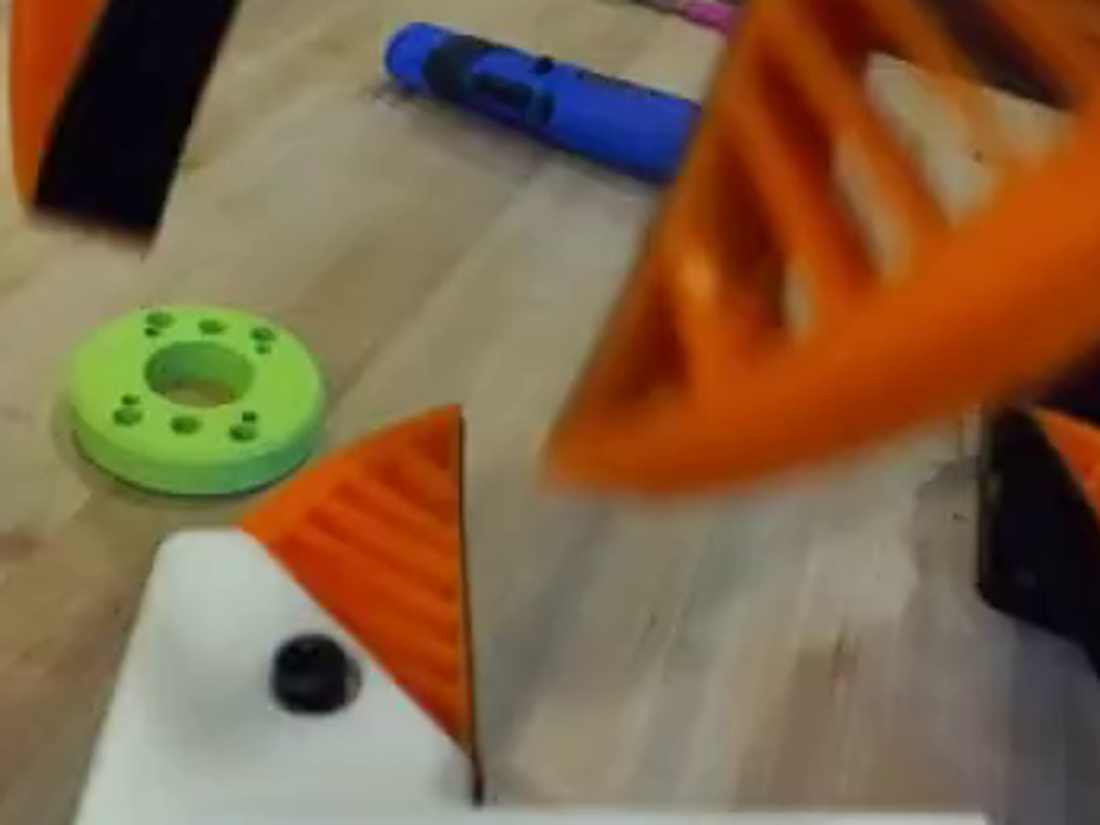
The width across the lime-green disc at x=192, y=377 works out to 0.084 metres.
